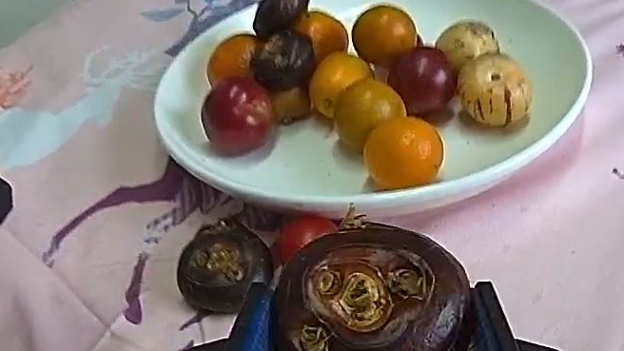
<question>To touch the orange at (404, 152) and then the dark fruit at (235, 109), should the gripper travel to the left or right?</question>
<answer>left</answer>
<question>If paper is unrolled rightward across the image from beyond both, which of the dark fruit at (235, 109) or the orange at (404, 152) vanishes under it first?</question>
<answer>the dark fruit</answer>
